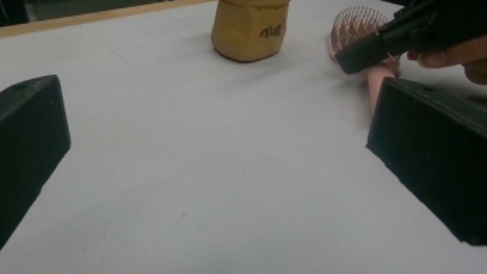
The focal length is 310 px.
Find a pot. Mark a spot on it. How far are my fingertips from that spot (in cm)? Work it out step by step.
Where the fingertips would meet: at (217, 92), depth ≈ 10.8 cm
Pot: at (250, 17), depth ≈ 30.6 cm
Ahead = object depth - fingertip depth = 30.6 - 10.8 = 19.8 cm
Right of the fingertips ≈ 4.2 cm
Down from the fingertips ≈ -8.4 cm
Straight-line distance = √(ahead² + right² + down²) = √(19.8² + 4.2² + (-8.4)²) = 21.9 cm
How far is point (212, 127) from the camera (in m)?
0.236
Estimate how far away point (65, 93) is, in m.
0.265
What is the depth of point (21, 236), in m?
0.153
